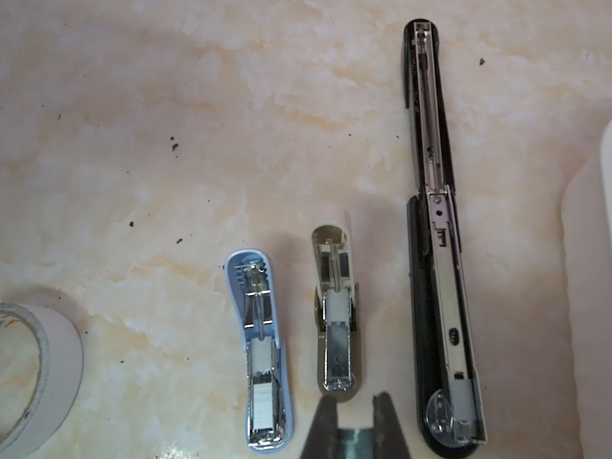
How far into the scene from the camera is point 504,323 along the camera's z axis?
189 millimetres

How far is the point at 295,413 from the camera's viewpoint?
0.200 metres

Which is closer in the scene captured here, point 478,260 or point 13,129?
point 478,260

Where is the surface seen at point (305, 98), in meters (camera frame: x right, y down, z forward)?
(0.002, -0.104, 0.275)

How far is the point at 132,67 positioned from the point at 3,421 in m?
0.270

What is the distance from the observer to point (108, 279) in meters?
0.254

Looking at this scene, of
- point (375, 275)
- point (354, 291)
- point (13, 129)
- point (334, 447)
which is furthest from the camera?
point (13, 129)

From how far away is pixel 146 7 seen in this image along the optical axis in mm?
346

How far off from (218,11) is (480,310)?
34.3 centimetres

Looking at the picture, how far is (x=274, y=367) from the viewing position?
0.196 m

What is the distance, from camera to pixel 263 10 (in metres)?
0.318

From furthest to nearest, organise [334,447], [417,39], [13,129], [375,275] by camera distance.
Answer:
[13,129]
[417,39]
[375,275]
[334,447]

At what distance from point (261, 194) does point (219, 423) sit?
14.6cm

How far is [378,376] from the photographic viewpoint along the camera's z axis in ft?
0.643

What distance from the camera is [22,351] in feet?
0.814

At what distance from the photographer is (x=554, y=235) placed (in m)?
0.199

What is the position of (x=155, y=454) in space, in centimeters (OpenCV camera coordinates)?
(-8.9, 12.8, 20.9)

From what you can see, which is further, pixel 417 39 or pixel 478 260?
pixel 417 39

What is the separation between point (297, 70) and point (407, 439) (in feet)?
0.907

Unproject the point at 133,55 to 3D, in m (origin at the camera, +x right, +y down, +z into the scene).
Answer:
(-0.157, -0.153, 0.326)

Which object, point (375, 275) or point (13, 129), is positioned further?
point (13, 129)

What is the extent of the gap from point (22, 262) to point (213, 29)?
0.788ft

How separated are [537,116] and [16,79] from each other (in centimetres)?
46.3
